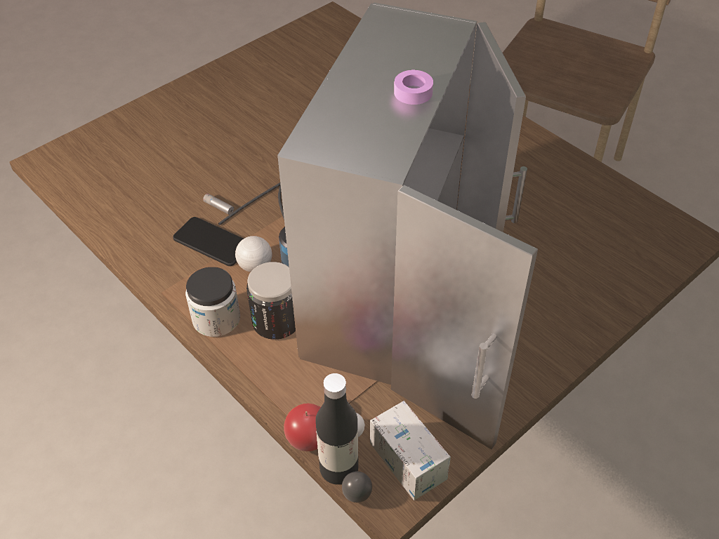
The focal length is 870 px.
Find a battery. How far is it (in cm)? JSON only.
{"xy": [218, 203], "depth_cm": 170.0}
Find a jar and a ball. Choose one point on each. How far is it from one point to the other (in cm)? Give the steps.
Jar: at (213, 302), depth: about 143.1 cm
Ball: at (357, 486), depth: about 126.7 cm
Offset in the image plane: about 35.6 cm
Depth offset = 143.1 - 126.7 = 16.4 cm
Straight-line distance = sqrt(offset in the image plane^2 + depth offset^2) = sqrt(35.6^2 + 16.4^2) = 39.2 cm
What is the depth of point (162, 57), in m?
3.58
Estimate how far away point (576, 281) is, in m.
1.58
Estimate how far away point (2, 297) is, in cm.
273.1
